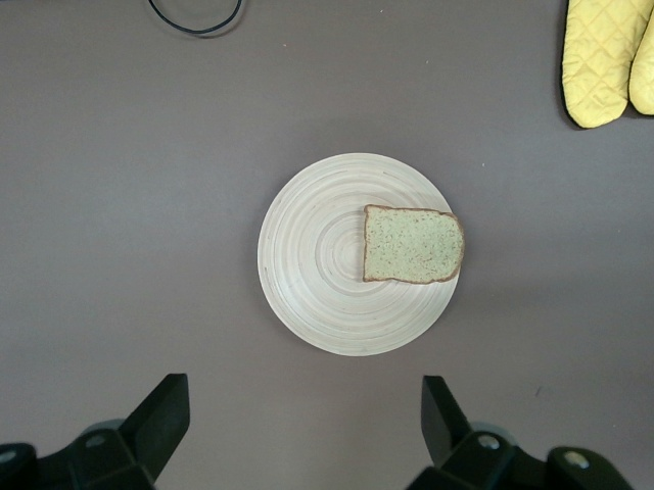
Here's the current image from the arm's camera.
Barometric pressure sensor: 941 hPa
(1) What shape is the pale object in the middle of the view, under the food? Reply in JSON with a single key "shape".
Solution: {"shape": "round"}
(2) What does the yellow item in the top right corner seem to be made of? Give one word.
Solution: Fabric
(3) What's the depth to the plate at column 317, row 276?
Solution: 61.4cm.
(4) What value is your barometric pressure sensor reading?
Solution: My barometric pressure sensor reads 941 hPa.
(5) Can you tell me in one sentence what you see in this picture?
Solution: A slice of bread sits on a round whitish plate on a grey surface, with a yellow quilted item at the top right, part of a dark cable at the top, and black gripper fingers at the bottom.
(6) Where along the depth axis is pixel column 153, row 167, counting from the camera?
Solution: 61.4cm.
